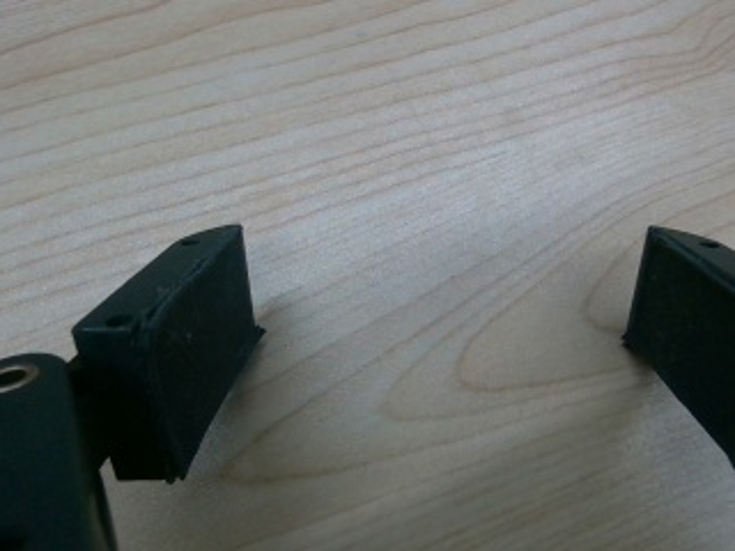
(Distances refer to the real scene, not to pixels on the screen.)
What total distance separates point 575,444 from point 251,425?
0.060 m

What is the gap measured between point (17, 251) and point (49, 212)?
11mm

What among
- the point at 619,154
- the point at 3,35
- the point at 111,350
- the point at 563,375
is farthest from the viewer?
the point at 3,35

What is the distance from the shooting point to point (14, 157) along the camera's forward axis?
4.86 inches

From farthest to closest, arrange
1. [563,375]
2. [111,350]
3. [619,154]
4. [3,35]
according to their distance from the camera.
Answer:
[3,35] > [619,154] > [563,375] > [111,350]

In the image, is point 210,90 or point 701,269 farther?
point 210,90

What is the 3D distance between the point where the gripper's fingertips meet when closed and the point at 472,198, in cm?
2.4

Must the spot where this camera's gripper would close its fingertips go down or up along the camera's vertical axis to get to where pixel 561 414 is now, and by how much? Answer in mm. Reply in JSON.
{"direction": "down", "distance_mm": 20}

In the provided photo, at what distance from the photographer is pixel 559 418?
9.0 cm

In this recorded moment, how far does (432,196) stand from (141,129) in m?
0.073

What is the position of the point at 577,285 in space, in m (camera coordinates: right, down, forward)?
(0.044, 0.002, 0.101)

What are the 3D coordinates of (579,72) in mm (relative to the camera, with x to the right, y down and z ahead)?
(56, -53, 125)

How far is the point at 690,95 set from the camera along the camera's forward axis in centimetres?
12.0

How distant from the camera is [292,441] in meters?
0.093

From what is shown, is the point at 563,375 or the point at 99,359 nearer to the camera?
the point at 99,359

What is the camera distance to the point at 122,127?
0.411 feet

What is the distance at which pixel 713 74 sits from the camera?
0.402 ft

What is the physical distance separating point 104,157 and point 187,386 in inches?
2.98

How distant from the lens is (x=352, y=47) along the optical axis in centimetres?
13.2

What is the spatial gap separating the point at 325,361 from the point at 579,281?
5.5 centimetres

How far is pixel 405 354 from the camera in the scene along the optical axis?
98 mm

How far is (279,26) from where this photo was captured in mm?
137

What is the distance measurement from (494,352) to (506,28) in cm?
9.1

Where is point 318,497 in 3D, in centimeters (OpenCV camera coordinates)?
(-0.8, 3.9, 8.8)

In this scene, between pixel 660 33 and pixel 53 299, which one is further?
pixel 660 33

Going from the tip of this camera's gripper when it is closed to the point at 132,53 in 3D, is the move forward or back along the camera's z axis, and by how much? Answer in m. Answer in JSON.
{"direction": "forward", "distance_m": 0.024}

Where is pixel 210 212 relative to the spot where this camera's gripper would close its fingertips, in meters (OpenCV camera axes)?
(-0.055, -0.021, 0.003)
